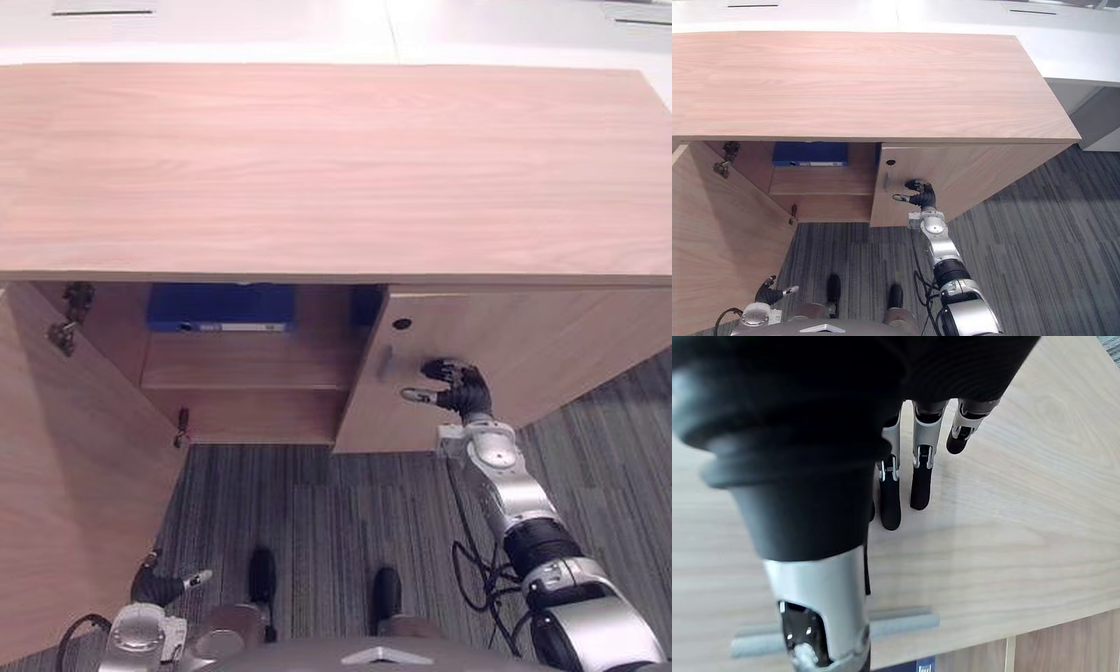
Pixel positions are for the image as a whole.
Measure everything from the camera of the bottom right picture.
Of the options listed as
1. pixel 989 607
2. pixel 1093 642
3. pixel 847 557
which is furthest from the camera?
pixel 1093 642

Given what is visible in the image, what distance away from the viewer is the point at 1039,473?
0.810ft

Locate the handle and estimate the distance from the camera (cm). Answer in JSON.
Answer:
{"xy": [896, 621], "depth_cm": 13.8}

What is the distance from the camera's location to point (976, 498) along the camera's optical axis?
19.4 centimetres

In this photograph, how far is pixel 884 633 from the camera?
13.4 centimetres

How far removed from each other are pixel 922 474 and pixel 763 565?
0.11 meters

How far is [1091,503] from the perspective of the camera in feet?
0.98

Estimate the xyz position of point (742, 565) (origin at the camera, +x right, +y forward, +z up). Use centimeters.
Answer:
(-7.5, 10.7, -2.7)

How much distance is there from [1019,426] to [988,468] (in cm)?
7.8

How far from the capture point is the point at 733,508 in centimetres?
10.6

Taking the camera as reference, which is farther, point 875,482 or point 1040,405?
point 1040,405

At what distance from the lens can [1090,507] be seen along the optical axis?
29.5 centimetres

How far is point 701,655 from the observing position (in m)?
0.10

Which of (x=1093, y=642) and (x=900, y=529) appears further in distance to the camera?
(x=1093, y=642)

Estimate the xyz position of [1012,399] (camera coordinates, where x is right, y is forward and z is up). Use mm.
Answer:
(136, 234, 127)

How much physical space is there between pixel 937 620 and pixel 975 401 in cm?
13.8

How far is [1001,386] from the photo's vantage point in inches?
3.34

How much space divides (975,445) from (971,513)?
0.216ft
